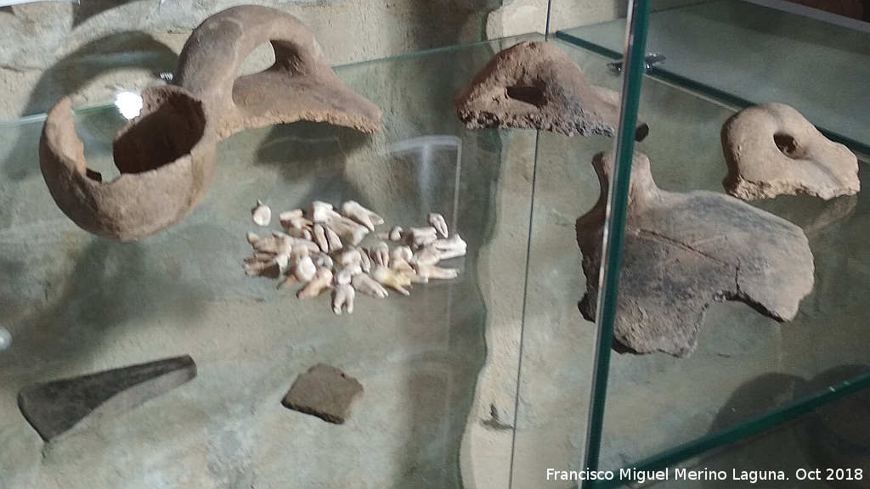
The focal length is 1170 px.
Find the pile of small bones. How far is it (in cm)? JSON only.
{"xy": [341, 254], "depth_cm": 65.7}
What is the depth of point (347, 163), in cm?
74.1
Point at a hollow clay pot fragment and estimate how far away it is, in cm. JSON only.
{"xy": [690, 260], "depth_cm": 59.9}
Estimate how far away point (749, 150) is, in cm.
66.9
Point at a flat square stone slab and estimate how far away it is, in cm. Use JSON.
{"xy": [324, 393], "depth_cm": 58.0}
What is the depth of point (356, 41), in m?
0.83
